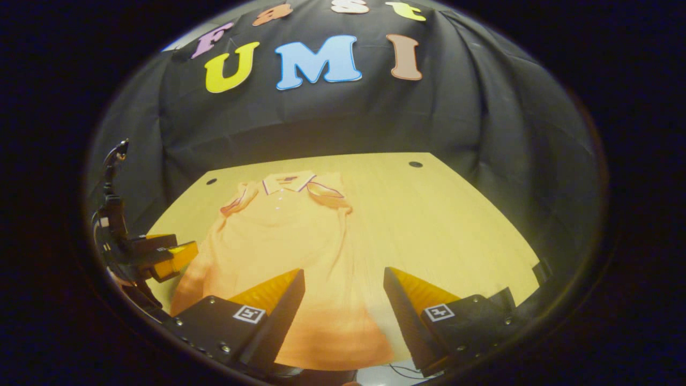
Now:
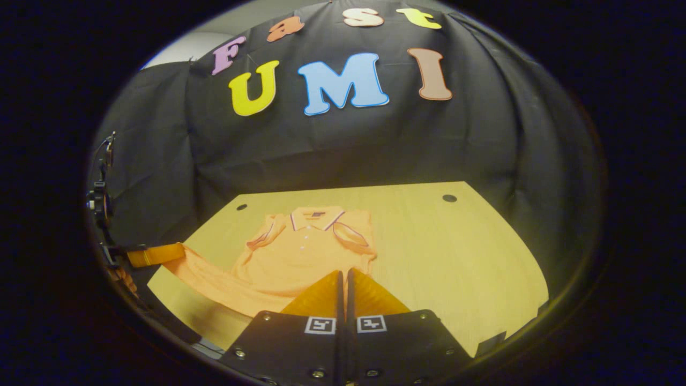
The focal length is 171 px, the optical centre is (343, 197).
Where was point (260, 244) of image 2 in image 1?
[233, 210]
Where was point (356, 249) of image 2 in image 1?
[332, 204]
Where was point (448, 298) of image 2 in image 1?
[430, 246]
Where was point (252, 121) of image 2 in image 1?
[224, 98]
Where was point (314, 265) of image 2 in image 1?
[291, 223]
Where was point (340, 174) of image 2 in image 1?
[309, 144]
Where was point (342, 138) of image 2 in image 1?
[312, 109]
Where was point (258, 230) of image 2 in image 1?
[231, 197]
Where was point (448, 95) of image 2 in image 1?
[418, 76]
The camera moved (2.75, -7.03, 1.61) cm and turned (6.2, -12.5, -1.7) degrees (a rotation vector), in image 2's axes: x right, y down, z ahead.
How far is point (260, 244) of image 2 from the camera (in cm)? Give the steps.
Match in image 1: (233, 210)
Lens distortion: too large to triangulate
Depth ≈ 41.0 cm
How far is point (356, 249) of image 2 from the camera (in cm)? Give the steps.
Match in image 1: (332, 204)
Lens distortion: too large to triangulate
Depth ≈ 37.5 cm
